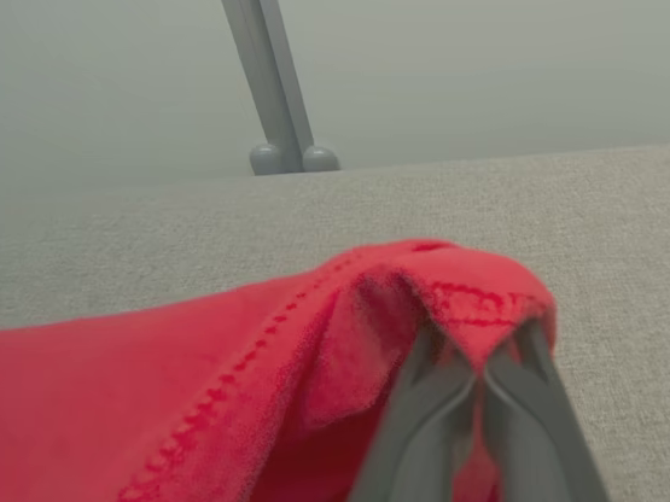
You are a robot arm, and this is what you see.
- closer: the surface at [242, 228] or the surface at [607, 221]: The surface at [607, 221]
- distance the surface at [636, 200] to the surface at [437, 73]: 36.0 cm
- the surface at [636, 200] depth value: 30.6 cm
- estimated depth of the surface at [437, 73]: 62.2 cm
